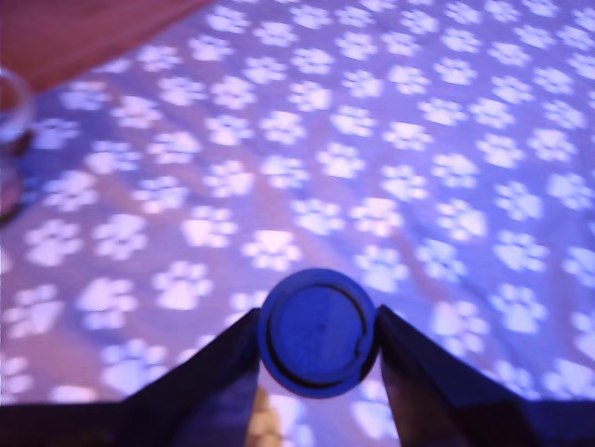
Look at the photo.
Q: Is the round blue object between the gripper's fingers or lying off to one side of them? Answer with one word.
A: Between
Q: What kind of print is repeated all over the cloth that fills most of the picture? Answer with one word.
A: Pawprints
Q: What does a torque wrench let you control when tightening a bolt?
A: How tightly it's turned
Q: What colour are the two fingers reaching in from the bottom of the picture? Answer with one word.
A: Black
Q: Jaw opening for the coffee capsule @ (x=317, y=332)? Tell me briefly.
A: The coffee capsule @ (x=317, y=332) is approximately 3.3 centimetres in width.
